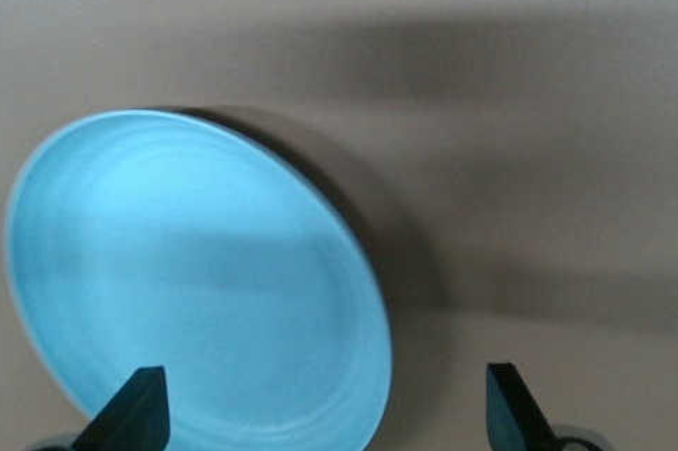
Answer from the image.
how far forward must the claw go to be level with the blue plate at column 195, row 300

around 4.3 inches

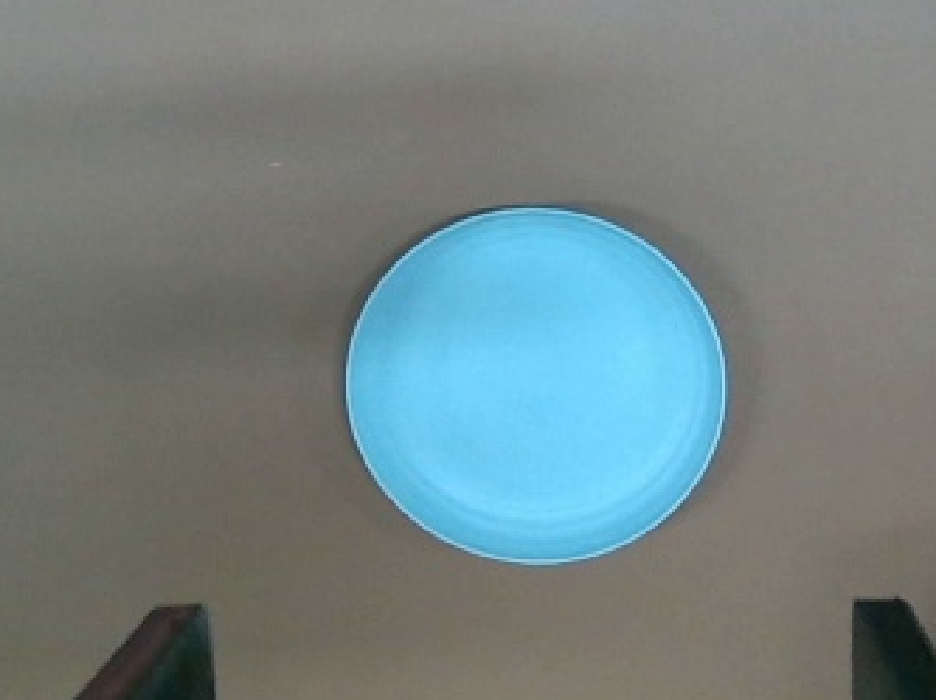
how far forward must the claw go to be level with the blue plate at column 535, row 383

around 16.7 inches

